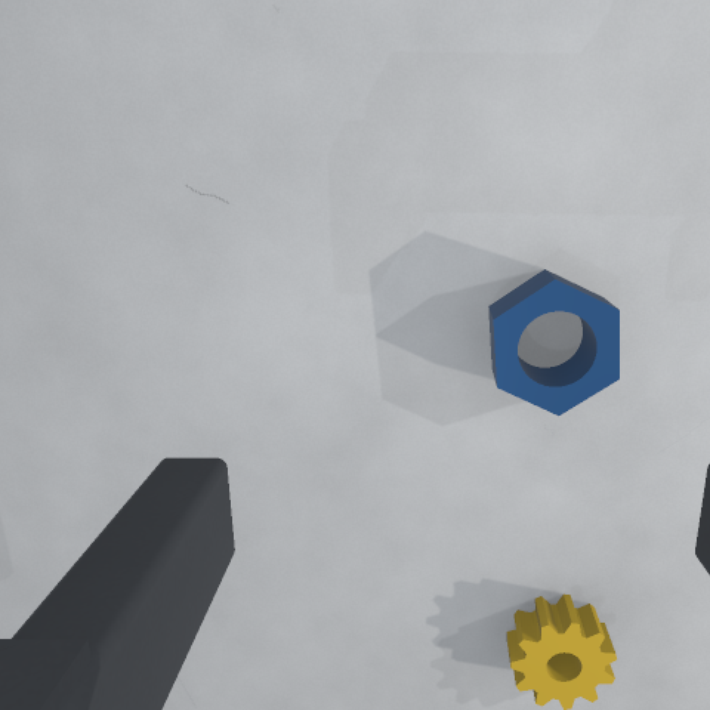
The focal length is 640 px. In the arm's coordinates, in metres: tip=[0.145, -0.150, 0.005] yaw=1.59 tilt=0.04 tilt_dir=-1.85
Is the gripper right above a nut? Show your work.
Nut: pixel (574, 372)
Where the gripper would land: (453, 359)
Error right in the picture ≈ 0.039 m
Error up in the picture ≈ 0.000 m
Picture right, in the arm's axes = (cos(yaw), sin(yaw)) = (cos(1.59), sin(1.59)) = (-0.019, 1.000)
Picture up, in the arm's axes = (-sin(yaw), cos(yaw)) = (-1.000, -0.019)
Move = error right · picture right + error up · picture up = 0.039 · (-0.019, 1.000) + 0.000 · (-1.000, -0.019) = (-0.001, 0.039) m
Goal = tip + move = (0.145, -0.150) + (-0.001, 0.039) = (0.144, -0.111) m
Length of the move = √((-0.001)² + 0.039²) = 0.039 m
Lined up (within 0.02 m)? 0.039 ≥ 0.02, so no
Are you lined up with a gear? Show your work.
Gear: pixel (556, 636)
Where the gripper would land: (453, 359)
Error right in the picture ≈ 0.038 m
Error up in the picture ≈ -0.100 m
Picture right, in the arm's axes = (cos(yaw), sin(yaw)) = (cos(1.59), sin(1.59)) = (-0.019, 1.000)
Picture up, in the arm's axes = (-sin(yaw), cos(yaw)) = (-1.000, -0.019)
Move = error right · picture right + error up · picture up = 0.038 · (-0.019, 1.000) + (-0.100) · (-1.000, -0.019) = (0.099, 0.040) m
Goal = tip + move = (0.145, -0.150) + (0.099, 0.040) = (0.244, -0.110) m
Length of the move = √(0.099² + 0.040²) = 0.107 m
Lined up (within 0.02 m)? 0.107 ≥ 0.02, so no
